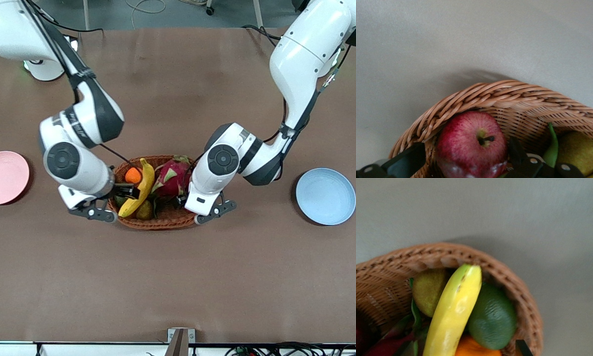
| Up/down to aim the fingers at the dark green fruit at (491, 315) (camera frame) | up |
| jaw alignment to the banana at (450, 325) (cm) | left: 1.7 and up: 0.5 |
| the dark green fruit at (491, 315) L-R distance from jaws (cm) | right: 2.9 |
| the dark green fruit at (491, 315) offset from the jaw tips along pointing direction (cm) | 4.5 |
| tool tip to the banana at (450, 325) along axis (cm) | 3.3 |
